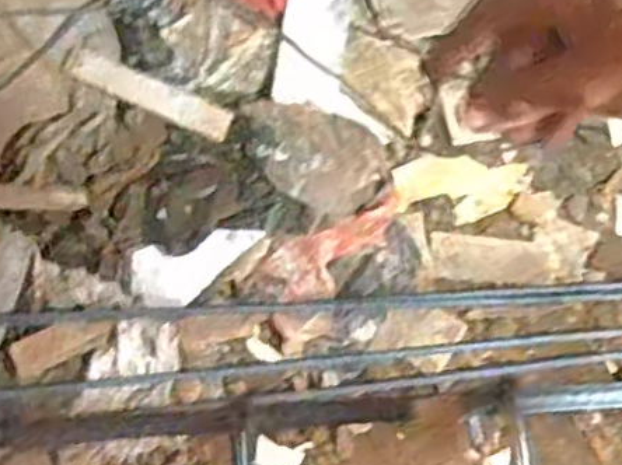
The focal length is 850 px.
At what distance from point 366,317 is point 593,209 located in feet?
1.36

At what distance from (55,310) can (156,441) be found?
10.22 inches

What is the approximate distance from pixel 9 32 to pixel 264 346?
60.3cm

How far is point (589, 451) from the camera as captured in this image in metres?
1.26

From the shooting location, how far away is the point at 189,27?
129.7 cm

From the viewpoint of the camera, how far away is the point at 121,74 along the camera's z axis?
1.29 meters

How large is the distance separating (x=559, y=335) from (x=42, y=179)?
2.701 ft

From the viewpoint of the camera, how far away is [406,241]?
132.8 centimetres

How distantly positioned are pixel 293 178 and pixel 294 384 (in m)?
0.32

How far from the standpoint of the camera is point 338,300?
1.31 meters

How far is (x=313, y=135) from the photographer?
4.317 ft

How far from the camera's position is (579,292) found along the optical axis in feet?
4.37

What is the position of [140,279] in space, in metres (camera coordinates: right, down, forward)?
(-0.259, 0.071, 1.288)

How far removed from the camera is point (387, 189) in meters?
1.38

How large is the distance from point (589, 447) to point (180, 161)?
29.35 inches

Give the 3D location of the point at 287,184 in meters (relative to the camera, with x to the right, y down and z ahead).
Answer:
(-0.035, -0.073, 1.292)

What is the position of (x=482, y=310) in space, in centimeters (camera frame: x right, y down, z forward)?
(26.9, 12.2, 133.1)

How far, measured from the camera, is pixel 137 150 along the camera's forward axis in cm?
128.6

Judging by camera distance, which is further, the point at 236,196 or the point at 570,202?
the point at 570,202
